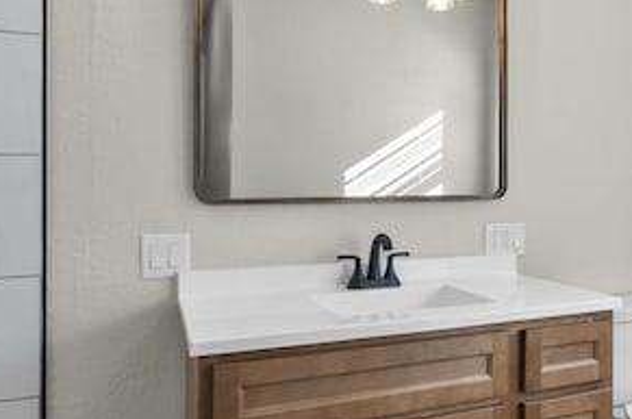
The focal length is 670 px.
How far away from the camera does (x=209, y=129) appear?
2041 mm

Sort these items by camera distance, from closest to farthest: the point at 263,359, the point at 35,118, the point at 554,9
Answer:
1. the point at 263,359
2. the point at 35,118
3. the point at 554,9

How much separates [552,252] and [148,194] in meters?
1.39

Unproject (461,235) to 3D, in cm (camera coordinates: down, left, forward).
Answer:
(9, -51, 228)

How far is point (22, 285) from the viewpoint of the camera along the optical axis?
6.35 feet

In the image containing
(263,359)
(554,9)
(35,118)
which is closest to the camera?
(263,359)

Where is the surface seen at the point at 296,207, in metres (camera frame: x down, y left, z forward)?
(-0.01, 0.05, 2.13)

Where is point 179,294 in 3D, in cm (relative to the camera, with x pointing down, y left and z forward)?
(23, 36, 203)

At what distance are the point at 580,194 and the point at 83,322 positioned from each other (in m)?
1.69

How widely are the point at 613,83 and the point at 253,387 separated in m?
1.79

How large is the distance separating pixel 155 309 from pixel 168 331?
7cm

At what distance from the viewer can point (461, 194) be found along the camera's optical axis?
2259mm

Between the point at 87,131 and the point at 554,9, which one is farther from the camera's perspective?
the point at 554,9

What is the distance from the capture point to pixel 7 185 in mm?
1913

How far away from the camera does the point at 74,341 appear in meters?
1.99

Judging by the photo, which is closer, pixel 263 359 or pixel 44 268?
pixel 263 359

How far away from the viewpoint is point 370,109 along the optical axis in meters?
2.16

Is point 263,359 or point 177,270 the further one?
point 177,270

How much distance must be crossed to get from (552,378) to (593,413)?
0.19 metres

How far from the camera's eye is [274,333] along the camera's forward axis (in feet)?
5.15

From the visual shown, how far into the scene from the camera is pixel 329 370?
1.60 meters

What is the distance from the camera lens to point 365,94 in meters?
2.15

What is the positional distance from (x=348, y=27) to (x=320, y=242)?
681 millimetres
